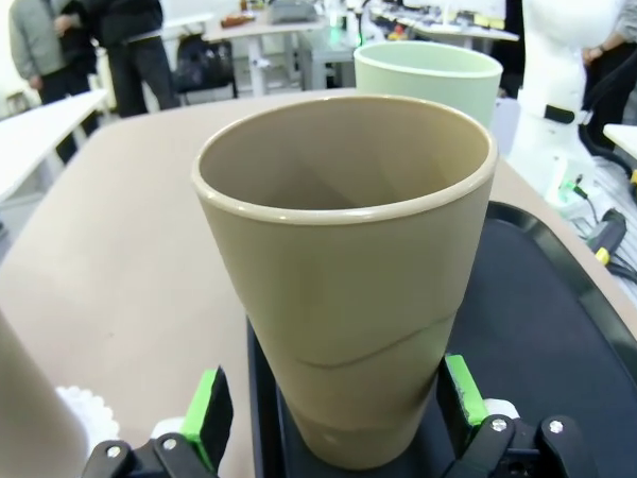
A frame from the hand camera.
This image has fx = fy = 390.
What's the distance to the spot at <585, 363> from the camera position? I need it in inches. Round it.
8 in.
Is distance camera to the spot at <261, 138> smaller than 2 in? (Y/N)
N.
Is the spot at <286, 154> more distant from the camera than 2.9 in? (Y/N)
Y.
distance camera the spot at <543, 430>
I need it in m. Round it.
0.08 m.
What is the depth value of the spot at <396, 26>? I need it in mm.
1907 mm.
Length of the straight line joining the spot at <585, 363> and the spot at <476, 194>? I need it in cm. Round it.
22 cm.
